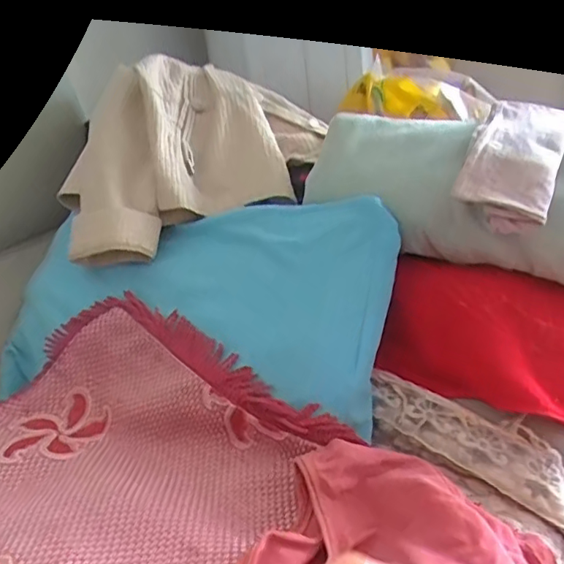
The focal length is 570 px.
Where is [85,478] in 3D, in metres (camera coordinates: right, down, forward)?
(-0.187, 0.187, 0.546)

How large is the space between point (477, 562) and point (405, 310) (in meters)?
0.273

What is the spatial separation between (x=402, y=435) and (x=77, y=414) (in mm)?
366

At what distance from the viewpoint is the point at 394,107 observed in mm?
1132

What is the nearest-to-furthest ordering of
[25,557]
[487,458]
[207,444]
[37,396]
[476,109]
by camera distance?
[25,557] → [487,458] → [207,444] → [37,396] → [476,109]

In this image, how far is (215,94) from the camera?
2.682 feet

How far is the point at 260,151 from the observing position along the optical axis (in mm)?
746

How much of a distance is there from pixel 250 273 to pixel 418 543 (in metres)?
0.338

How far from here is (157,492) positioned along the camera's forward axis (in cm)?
52.7

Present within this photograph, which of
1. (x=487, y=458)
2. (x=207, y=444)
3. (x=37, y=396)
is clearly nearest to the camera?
(x=487, y=458)

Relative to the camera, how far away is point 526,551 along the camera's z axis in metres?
0.444

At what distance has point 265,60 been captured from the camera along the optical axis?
123.4 centimetres

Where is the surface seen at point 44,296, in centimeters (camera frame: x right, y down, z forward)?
(-30.8, 1.8, 74.3)

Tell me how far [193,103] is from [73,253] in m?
0.266

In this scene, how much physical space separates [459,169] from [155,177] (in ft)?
1.193

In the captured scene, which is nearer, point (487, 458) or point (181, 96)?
point (487, 458)

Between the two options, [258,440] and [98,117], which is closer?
[258,440]

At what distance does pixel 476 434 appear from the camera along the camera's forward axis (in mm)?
525

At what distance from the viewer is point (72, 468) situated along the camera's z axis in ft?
1.832

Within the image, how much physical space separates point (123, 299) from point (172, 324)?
0.089m

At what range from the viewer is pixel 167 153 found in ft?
2.387

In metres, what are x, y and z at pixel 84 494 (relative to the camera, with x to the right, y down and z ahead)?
(-0.180, 0.194, 0.522)

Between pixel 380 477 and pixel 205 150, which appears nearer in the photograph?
pixel 380 477
